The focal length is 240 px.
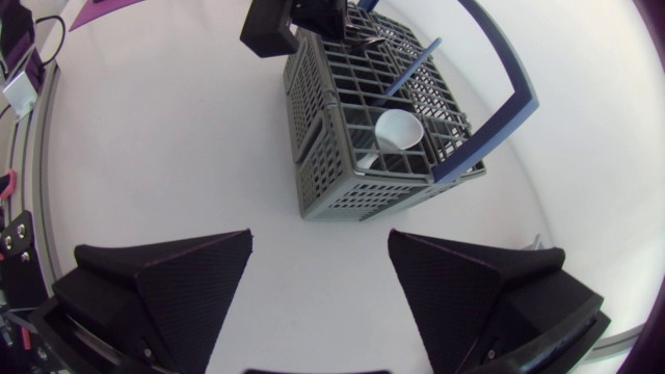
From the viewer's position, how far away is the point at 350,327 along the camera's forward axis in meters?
0.201

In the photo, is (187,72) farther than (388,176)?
Yes

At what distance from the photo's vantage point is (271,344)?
17.2cm

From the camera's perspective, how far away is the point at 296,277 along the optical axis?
20.7 centimetres

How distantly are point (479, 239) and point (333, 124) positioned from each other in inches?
12.61

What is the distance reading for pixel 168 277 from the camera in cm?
4.7

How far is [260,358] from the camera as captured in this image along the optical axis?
162 millimetres

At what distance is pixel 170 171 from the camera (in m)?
0.204

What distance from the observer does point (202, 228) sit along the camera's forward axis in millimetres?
195

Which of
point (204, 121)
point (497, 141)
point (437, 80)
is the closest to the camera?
point (497, 141)

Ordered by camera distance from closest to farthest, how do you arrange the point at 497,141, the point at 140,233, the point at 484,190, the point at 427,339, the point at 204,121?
1. the point at 427,339
2. the point at 497,141
3. the point at 140,233
4. the point at 204,121
5. the point at 484,190

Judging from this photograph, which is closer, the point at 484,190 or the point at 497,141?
the point at 497,141

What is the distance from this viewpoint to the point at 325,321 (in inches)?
7.75

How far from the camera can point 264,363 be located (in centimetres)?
16.1

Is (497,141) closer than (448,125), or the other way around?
(497,141)

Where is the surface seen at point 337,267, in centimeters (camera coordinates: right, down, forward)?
(1.4, 9.2, 22.3)

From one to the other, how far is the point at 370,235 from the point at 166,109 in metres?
0.276

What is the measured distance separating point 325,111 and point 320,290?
0.163 metres

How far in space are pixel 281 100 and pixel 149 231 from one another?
0.705 ft

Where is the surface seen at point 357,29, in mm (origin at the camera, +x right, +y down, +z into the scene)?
(34, -143, 199)

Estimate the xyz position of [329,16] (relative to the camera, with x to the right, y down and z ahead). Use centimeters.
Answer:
(0.4, -9.4, 11.7)

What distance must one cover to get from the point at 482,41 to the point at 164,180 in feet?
2.420

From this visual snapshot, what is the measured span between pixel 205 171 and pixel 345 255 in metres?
0.166
